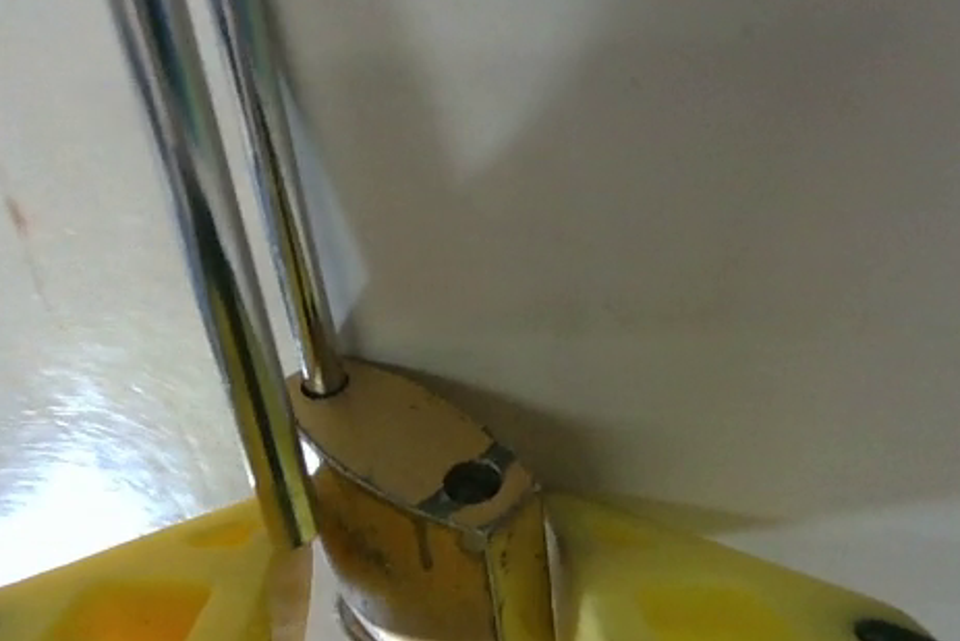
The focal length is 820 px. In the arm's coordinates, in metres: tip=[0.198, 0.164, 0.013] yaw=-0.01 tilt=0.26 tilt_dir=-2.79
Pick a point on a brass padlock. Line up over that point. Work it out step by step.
Brass padlock: at (426, 511)
Spot straight below the gripper: (426, 534)
Offset right in the picture ≈ 0.003 m
Offset up in the picture ≈ 0.019 m
Picture right, in the arm's axes = (cos(yaw), sin(yaw)) = (cos(-0.01), sin(-0.01)) = (1.000, -0.010)
Picture up, in the arm's axes = (-sin(yaw), cos(yaw)) = (0.010, 1.000)
Move = offset right × picture right + offset up × picture up = 0.003 × (1.000, -0.010) + 0.019 × (0.010, 1.000) = (0.003, 0.019) m
New position = tip + move = (0.198, 0.164) + (0.003, 0.019) = (0.201, 0.183) m
Length of the move = √(0.003² + 0.019²) = 0.019 m
Lined up before moving (within 0.02 m)? 0.019 < 0.02, so yes
